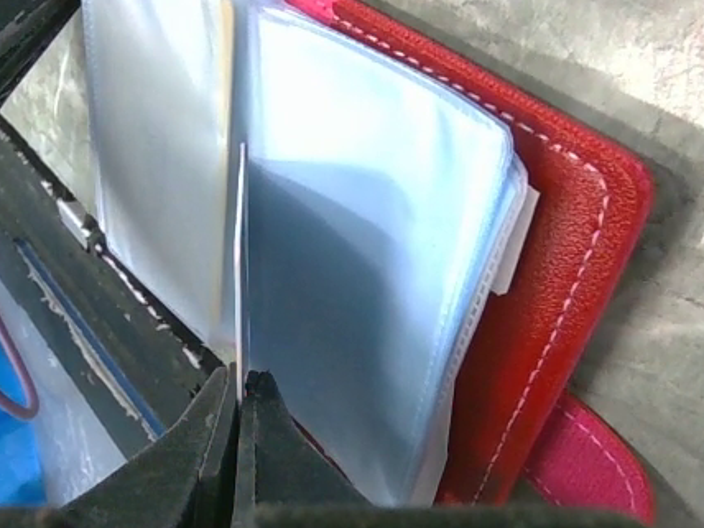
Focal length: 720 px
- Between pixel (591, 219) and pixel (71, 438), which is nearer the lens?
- Pixel (591, 219)
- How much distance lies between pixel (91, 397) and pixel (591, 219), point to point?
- 298 millimeters
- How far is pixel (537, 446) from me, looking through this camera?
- 122 millimeters
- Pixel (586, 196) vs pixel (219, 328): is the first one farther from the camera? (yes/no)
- No
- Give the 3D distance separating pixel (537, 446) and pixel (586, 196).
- 47 millimeters
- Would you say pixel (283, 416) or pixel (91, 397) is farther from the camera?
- Pixel (91, 397)
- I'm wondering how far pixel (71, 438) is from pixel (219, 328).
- 283 millimeters
